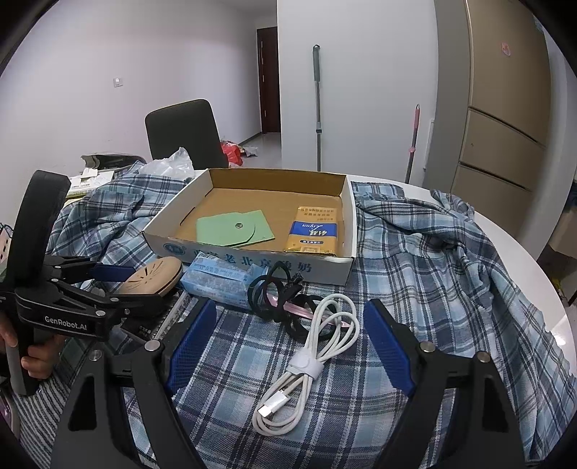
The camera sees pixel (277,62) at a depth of 294 cm.
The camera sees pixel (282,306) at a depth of 18 cm.
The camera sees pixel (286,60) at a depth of 100 cm.
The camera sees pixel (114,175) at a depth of 43 cm.
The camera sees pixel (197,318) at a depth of 9 cm.
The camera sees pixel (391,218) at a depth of 29 cm.
